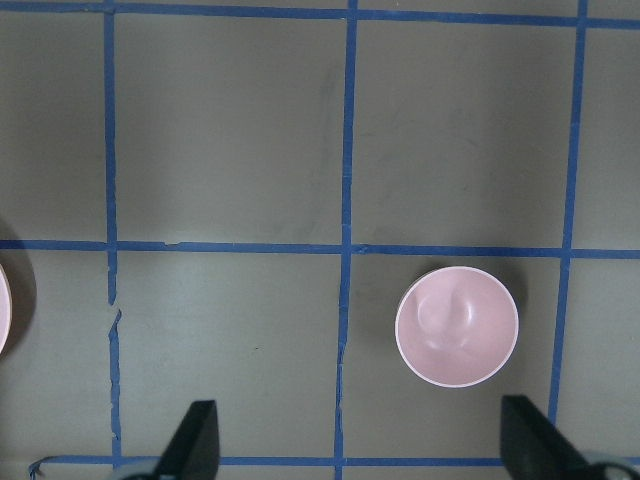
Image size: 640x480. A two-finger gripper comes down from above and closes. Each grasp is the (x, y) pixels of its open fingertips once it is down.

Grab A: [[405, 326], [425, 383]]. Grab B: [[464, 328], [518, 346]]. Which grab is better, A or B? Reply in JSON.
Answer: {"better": "B", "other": "slips"}

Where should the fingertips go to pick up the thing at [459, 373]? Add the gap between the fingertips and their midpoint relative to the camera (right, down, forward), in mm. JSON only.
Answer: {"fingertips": [[464, 321], [506, 369]], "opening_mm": 69, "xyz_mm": [168, 107, 476]}

